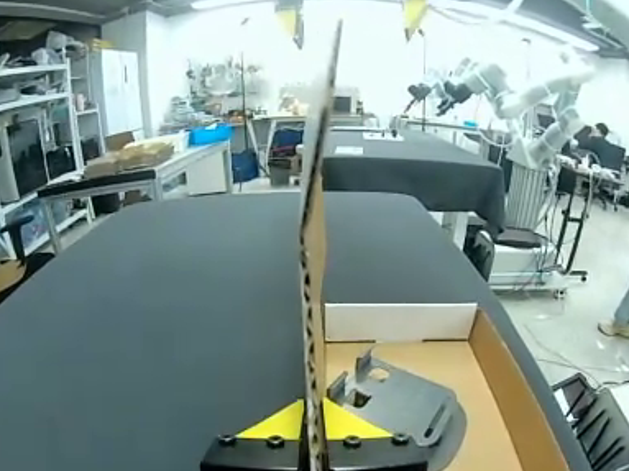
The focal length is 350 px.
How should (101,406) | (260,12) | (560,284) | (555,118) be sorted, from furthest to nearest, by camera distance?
(260,12)
(560,284)
(555,118)
(101,406)

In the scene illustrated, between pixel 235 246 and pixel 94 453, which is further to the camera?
pixel 235 246

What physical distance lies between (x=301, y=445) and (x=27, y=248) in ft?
10.41

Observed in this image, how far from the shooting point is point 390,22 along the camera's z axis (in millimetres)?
3846

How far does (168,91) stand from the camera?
164.30 inches

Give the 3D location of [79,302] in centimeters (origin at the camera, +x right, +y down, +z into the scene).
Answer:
(-30.9, 7.8, 37.3)

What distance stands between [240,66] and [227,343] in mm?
4595

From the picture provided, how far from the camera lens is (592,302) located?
159.4 cm

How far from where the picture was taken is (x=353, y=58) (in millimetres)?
4083

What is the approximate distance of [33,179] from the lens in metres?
2.22

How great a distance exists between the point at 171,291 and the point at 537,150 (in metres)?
1.88

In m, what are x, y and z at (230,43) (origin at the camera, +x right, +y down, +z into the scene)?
(-1.103, -2.640, 4.085)

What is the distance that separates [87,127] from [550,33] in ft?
19.32

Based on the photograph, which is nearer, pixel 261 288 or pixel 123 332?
pixel 123 332

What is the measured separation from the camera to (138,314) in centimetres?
35.2

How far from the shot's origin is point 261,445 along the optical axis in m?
0.07

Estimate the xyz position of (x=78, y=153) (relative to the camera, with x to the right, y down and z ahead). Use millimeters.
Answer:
(-2243, -871, 2704)

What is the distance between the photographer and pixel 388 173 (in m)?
1.17

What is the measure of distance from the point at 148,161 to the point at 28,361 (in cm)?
123.3

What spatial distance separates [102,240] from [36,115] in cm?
285.5

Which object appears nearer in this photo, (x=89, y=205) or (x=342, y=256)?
(x=342, y=256)

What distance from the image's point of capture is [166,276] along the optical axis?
0.43 metres

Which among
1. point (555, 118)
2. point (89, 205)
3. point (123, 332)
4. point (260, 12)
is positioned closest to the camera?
point (123, 332)
